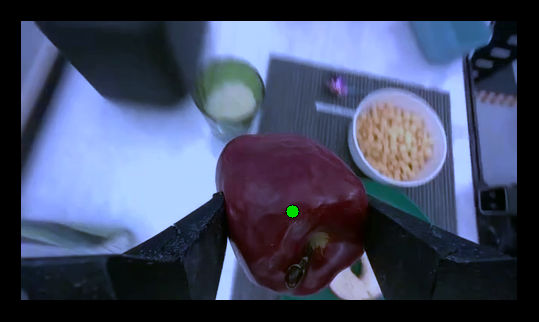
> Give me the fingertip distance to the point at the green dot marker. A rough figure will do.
The gap is 27 mm.
